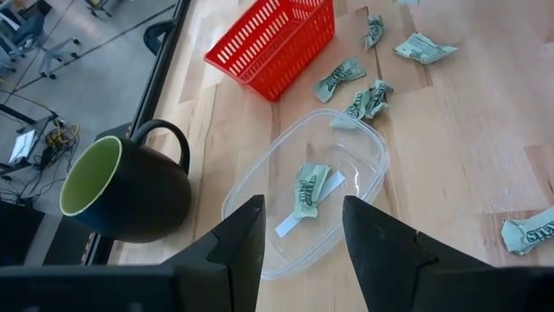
Q1. Of the two, the point at [325, 42] and the point at [454, 256], which one is farther back?
A1. The point at [325, 42].

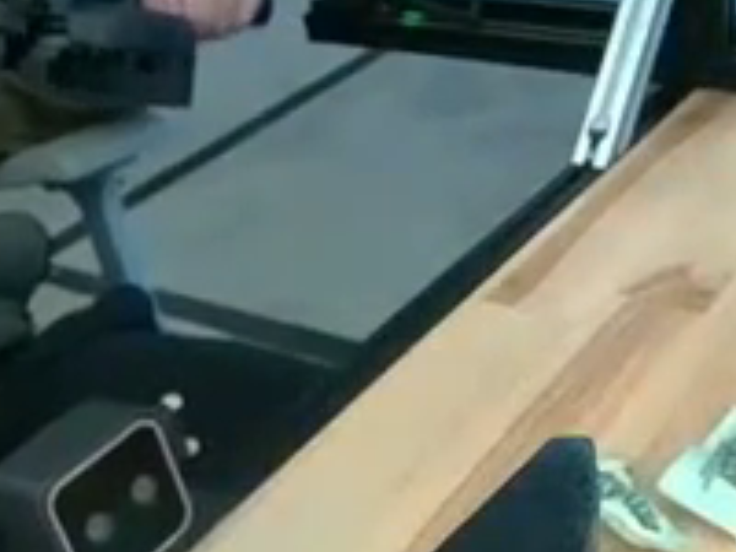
Q2. Of the two, the point at [288, 513] and the point at [586, 174], which one is farther back?
A2. The point at [586, 174].

